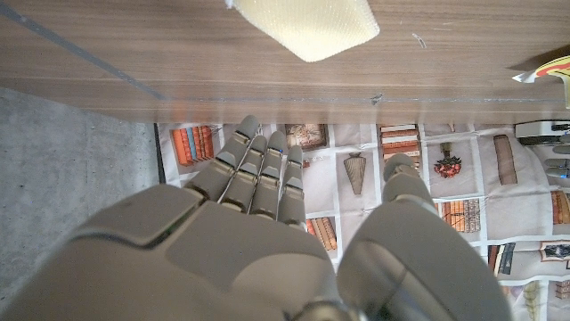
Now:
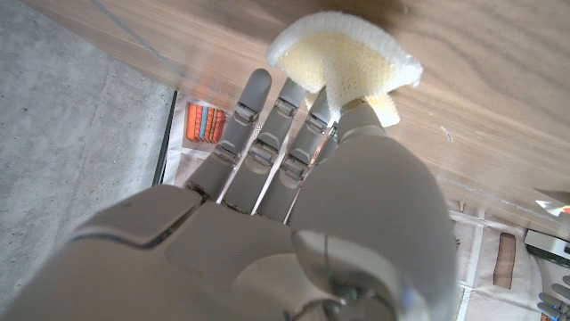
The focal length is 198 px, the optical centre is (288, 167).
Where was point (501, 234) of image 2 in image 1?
[494, 137]
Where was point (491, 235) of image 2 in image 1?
[485, 143]
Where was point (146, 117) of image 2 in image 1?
[135, 159]
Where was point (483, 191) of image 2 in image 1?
[465, 97]
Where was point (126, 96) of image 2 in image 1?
[111, 145]
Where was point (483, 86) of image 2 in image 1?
out of view
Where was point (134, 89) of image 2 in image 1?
[116, 135]
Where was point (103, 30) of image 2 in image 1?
[75, 78]
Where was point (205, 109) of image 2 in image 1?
[189, 130]
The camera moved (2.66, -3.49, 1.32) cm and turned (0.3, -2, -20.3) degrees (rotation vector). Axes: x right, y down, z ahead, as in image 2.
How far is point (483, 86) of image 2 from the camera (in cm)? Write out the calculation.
In image 1: out of view, so can't triangulate
Depth by eye ≈ 10.9 cm
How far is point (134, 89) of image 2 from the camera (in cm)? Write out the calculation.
In image 1: (116, 135)
Lens distortion: small, but non-square pixels can throw off triangulation
Depth by eye ≈ 54.3 cm
